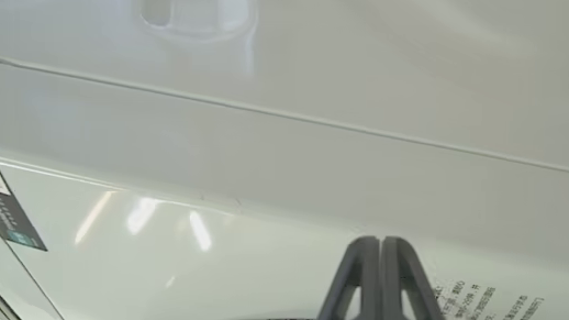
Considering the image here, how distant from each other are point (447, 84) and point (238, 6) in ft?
0.345

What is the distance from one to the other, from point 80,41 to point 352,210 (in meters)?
0.145

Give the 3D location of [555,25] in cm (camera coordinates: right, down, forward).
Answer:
(12.9, -6.4, 24.5)

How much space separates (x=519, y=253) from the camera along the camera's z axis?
0.176m

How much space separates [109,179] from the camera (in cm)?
20.5

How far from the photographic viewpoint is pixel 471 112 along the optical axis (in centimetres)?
21.3

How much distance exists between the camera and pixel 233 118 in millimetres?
218

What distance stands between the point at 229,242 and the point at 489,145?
4.20 inches

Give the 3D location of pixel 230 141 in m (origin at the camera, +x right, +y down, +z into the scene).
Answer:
(-0.020, -0.007, 0.210)

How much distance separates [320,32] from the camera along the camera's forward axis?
0.247 meters

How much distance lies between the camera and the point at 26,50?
0.812ft

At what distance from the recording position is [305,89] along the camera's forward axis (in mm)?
223

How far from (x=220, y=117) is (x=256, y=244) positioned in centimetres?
5.2

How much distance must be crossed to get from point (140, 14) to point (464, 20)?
150mm

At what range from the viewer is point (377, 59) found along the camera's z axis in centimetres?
23.1

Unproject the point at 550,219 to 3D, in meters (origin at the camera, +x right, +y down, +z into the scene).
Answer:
(0.094, 0.021, 0.183)

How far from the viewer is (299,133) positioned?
0.208 m
